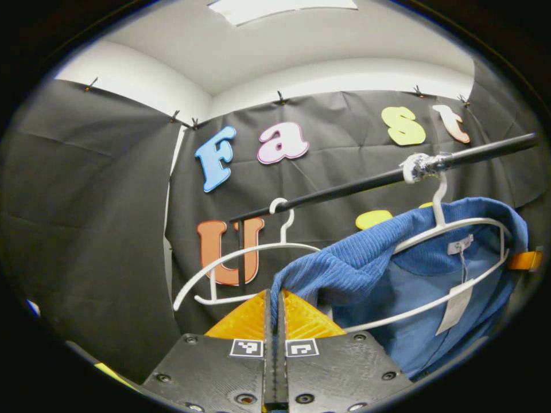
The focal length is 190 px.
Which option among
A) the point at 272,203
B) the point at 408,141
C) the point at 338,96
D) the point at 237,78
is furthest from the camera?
the point at 237,78

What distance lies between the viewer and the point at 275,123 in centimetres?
75.9

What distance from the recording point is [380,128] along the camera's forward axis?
23.19 inches

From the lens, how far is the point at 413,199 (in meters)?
0.49

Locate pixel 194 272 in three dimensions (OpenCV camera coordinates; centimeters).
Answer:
(-35.0, 32.1, 69.3)

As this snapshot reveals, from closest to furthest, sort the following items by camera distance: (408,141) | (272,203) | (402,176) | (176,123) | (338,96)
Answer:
(402,176) → (272,203) → (408,141) → (338,96) → (176,123)

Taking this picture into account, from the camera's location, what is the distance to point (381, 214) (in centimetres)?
50.6

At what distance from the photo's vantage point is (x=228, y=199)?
2.389ft

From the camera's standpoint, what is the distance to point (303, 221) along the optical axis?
59.5 cm

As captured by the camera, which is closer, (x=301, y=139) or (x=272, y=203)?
(x=272, y=203)

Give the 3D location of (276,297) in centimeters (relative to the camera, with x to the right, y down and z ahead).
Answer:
(0.1, 7.9, 12.4)

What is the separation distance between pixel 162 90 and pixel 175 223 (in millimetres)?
1487

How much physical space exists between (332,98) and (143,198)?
1000 mm

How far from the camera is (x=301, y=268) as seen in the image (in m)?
0.15

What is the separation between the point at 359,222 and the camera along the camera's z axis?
1.724ft

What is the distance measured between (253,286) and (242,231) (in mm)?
284

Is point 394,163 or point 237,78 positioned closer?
point 394,163

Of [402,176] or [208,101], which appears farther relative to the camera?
[208,101]

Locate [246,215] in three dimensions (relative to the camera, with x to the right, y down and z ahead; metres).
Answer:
(-0.066, 0.023, 0.413)

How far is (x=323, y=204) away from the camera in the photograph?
59.0 centimetres

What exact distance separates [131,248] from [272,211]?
2.121 feet

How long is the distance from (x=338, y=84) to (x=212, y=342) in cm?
156.0

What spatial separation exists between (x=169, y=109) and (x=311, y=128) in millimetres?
1349
